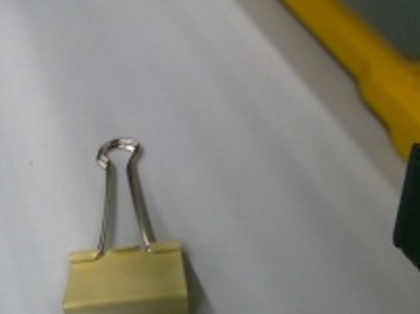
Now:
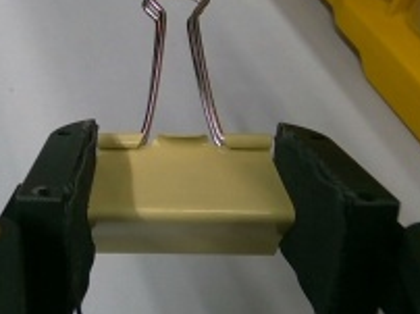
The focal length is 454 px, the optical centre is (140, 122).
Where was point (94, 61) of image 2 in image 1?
[115, 132]
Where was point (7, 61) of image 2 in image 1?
[26, 131]
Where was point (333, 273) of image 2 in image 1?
on the gripper
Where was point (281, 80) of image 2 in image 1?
[309, 152]
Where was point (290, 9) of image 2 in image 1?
[312, 78]
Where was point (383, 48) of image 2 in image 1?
[415, 123]
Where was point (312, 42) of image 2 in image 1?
[338, 113]
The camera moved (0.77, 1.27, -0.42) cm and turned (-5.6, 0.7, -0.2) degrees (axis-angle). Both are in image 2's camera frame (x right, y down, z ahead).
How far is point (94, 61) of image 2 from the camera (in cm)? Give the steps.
Same point in image 1: (115, 132)
Lens distortion: small
Without the rotation = (115, 132) rotated by (5.6, -0.7, 0.2) degrees = (109, 87)
Parallax in y = 87 - 61 = 26 px
Pixels from centre = 87 - 122 = -35 px
Depth = (focal length * move down - pixels from centre * move ahead) / parallax = (454 * 1.27 - (-35) * (-0.42)) / 26 = (576.58 - 14.7) / 26 = 561.88 / 26 = 21.6 cm
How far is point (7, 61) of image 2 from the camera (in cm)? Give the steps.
Same point in image 1: (26, 131)
Lens distortion: small
Without the rotation = (26, 131) rotated by (5.6, -0.7, 0.2) degrees = (20, 86)
Parallax in y = 86 - 61 = 25 px
Pixels from centre = 86 - 122 = -36 px
Depth = (focal length * move down - pixels from centre * move ahead) / parallax = (454 * 1.27 - (-36) * (-0.42)) / 25 = (576.58 - 15.12) / 25 = 561.46 / 25 = 22.5 cm
